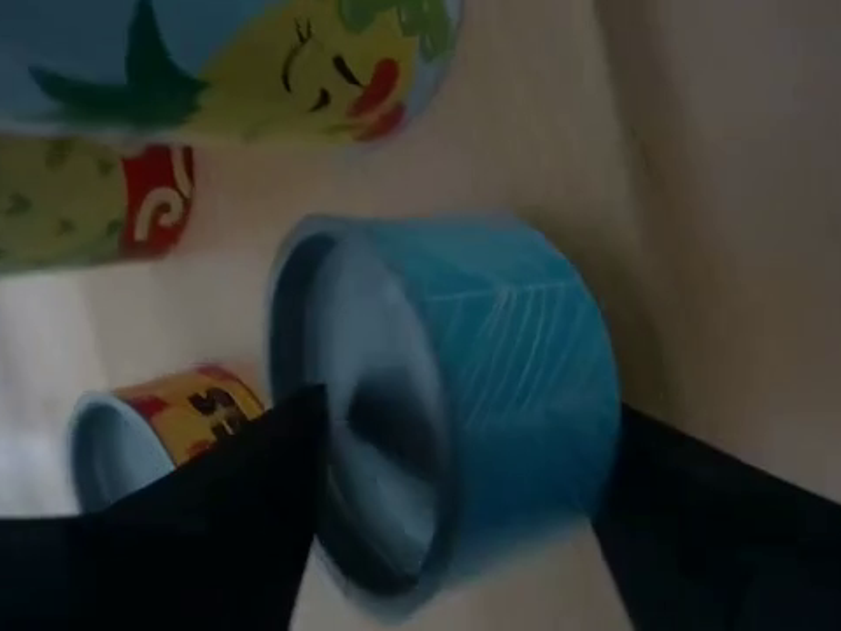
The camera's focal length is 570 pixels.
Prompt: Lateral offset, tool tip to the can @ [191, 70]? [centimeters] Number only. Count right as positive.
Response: -4

